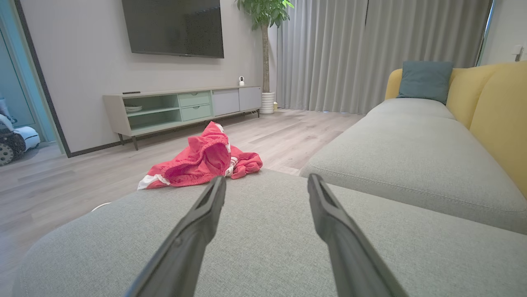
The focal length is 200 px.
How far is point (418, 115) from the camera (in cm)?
119.4
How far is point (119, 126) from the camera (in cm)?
188.4
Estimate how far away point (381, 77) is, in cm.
309.1
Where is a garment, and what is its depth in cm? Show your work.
Position in the image: (201, 162)
Edge pixels: (194, 135), (201, 184)
Size in the image = sqrt((201 - 194)^2 + (184 - 135)^2) = 49 px
Physical size ≈ 12.2 cm
Depth = focal length * physical size / size in the image = 200 * 12.2 / 49 = 49.8 cm
